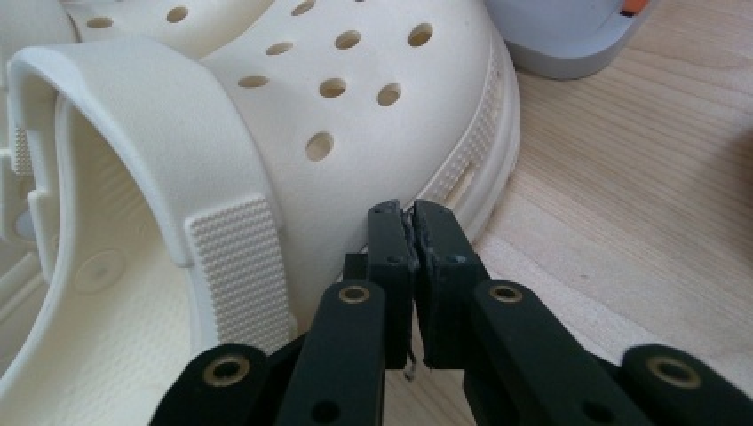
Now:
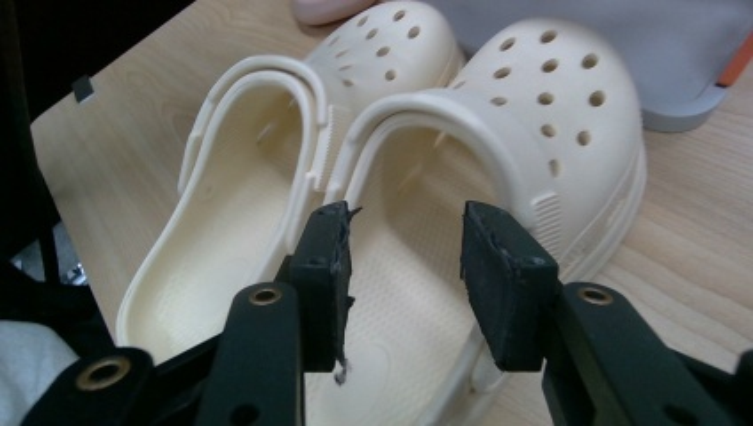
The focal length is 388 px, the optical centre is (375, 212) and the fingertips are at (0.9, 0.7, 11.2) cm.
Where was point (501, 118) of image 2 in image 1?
[159, 91]
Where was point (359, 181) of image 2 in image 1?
[69, 189]
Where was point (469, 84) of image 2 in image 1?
[261, 24]
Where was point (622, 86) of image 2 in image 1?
[460, 13]
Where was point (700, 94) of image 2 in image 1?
[602, 26]
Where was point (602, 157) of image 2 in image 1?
[413, 120]
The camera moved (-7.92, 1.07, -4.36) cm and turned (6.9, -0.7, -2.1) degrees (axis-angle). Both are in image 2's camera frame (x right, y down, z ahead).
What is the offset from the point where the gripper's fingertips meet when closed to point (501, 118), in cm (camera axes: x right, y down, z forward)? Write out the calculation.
In image 1: (159, 91)
Lens distortion: small
With the camera's turn undone = (159, 91) rotated by (-6.9, 0.7, 2.1) degrees = (175, 134)
Disparity in x = 175 - 501 = -326 px
Pixels from centre = 175 - 375 = -200 px
Depth = (focal length · move right - pixels from centre · move ahead) / disparity = (388 · (-7.92) - (-200) · (-4.36)) / (-326) = (-3072.96 - 872) / (-326) = -3944.96 / (-326) = 12.1 cm
Right of the camera = (x - centre x) · depth / focal length = (501 - 375) · 12.1 / 388 = 3.9 cm
Down from the camera = (y - centre y) · depth / focal length = (118 - 212) · 12.1 / 388 = -2.9 cm
Offset = (right, down, depth) - fingertips = (3.9, -2.9, 12.1) - (0.9, 0.7, 11.2) = (3.0, -3.6, 0.9) cm
Between the fingers? no
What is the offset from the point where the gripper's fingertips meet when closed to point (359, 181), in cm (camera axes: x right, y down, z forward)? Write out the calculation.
In image 1: (69, 189)
Lens distortion: small
With the camera's turn undone = (69, 189) rotated by (-6.9, 0.7, 2.1) degrees = (77, 225)
Disparity in x = 77 - 359 = -282 px
Pixels from centre = 77 - 375 = -298 px
Depth = (focal length · move right - pixels from centre · move ahead) / disparity = (388 · (-7.92) - (-298) · (-4.36)) / (-282) = (-3072.96 - 1299.28) / (-282) = -4372.24 / (-282) = 15.5 cm
Right of the camera = (x - centre x) · depth / focal length = (359 - 375) · 15.5 / 388 = -0.6 cm
Down from the camera = (y - centre y) · depth / focal length = (181 - 212) · 15.5 / 388 = -1.2 cm
Offset = (right, down, depth) - fingertips = (-0.6, -1.2, 15.5) - (0.9, 0.7, 11.2) = (-1.5, -1.9, 4.3) cm
Between the fingers? no
